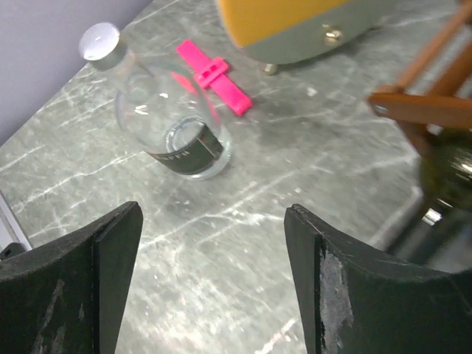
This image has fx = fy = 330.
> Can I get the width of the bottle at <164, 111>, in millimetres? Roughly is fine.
85
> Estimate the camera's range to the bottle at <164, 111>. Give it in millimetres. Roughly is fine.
314
